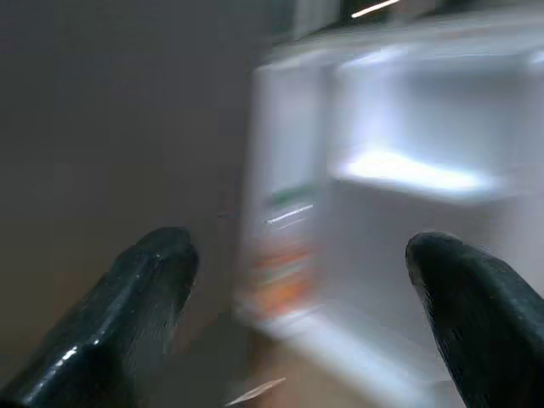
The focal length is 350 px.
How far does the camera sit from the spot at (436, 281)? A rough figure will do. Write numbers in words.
eight centimetres
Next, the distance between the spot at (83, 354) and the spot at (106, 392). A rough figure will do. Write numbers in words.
one centimetre
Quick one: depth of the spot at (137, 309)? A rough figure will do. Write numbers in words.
seven centimetres
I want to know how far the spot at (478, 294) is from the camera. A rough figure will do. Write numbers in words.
seven centimetres
